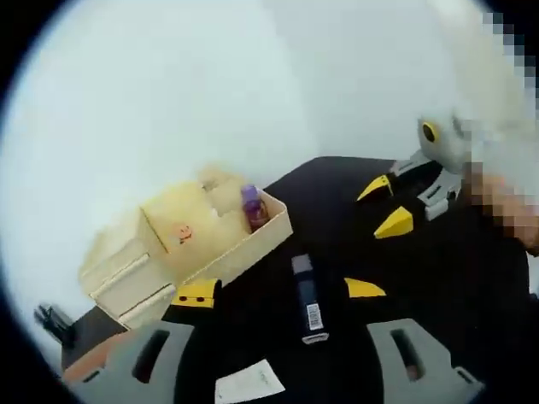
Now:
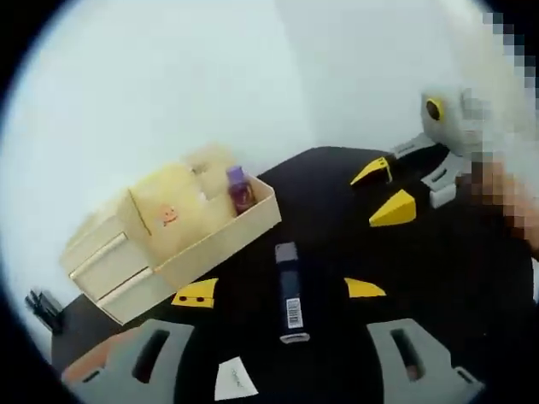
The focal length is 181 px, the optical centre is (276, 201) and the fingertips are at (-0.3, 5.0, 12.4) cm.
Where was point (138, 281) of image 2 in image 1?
[161, 297]
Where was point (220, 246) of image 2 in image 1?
[238, 260]
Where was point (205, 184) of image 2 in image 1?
[216, 200]
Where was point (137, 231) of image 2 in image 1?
[155, 249]
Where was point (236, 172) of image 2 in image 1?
[250, 190]
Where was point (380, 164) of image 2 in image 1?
[382, 182]
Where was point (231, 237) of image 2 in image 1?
[247, 251]
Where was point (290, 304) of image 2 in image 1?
[310, 309]
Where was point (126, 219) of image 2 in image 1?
[143, 238]
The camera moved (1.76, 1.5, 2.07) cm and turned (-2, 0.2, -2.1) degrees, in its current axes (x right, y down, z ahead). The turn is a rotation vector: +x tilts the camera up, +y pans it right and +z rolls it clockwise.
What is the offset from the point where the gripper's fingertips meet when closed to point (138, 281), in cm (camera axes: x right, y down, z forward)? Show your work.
Same point in image 1: (161, 297)
Lens distortion: too large to triangulate
Depth ≈ 17.2 cm
Right of the camera ≈ -18.4 cm
Down from the camera ≈ 10.7 cm
Offset = (right, down, depth) - fingertips = (-18.4, 10.7, 17.2) - (-0.3, 5.0, 12.4) = (-18.1, 5.7, 4.8) cm
Between the fingers? no
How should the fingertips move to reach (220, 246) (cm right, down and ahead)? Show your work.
Same point in image 1: (238, 260)
Lens distortion: small
Corrected for the turn = (238, 260) rotated by (2, -0.2, 2.1) degrees = (236, 252)
Disparity in x = 236 - 220 = 16 px
Pixels from centre = 236 - 276 = -40 px
Depth = (focal length * move right - pixels from centre * move ahead) / disparity = (181 * 1.76 - (-40) * 2.07) / 16 = (318.56 - (-82.8)) / 16 = 401.36 / 16 = 25.1 cm
Right of the camera ≈ -8.1 cm
Down from the camera ≈ 6.6 cm
Offset = (right, down, depth) - fingertips = (-8.1, 6.6, 25.1) - (-0.3, 5.0, 12.4) = (-7.8, 1.6, 12.7) cm
Between the fingers? no
